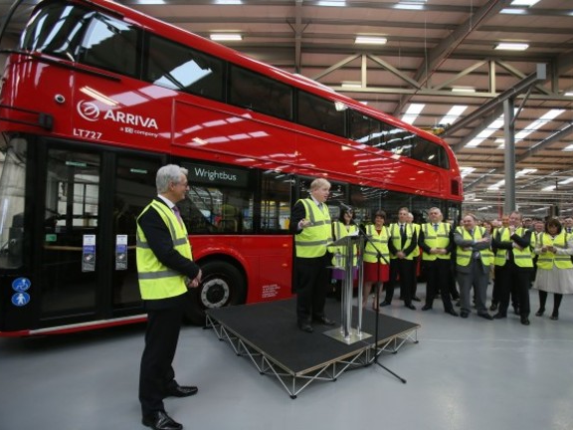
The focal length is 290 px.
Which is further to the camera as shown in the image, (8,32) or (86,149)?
(8,32)

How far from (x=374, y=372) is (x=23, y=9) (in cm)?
1011

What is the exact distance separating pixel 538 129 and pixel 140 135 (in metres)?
16.8

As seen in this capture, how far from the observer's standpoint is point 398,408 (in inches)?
85.8

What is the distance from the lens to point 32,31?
2.82 meters

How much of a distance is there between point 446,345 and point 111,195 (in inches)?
160

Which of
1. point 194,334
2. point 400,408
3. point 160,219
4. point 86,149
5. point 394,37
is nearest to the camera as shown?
point 160,219

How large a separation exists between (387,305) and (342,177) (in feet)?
7.65

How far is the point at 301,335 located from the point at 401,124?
4864 mm

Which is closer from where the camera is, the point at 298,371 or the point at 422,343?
the point at 298,371

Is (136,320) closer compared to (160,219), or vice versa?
(160,219)

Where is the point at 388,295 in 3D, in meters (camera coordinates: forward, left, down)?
(5.08, -1.80, 1.41)

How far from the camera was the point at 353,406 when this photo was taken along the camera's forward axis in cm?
219

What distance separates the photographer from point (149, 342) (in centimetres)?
188

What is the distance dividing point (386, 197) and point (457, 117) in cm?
904

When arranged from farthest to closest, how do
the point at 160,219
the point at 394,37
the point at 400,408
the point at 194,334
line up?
the point at 394,37 > the point at 194,334 > the point at 400,408 > the point at 160,219

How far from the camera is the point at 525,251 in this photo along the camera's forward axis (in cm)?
416

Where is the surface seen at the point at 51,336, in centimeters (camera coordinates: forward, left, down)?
(341, 270, 140)

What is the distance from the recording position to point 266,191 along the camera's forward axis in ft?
13.1

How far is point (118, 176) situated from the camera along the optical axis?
10.3 ft

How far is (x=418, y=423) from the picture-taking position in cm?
202

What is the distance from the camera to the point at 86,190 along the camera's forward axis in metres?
3.00

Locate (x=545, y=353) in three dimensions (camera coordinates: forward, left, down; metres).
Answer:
(3.15, -2.87, 1.54)
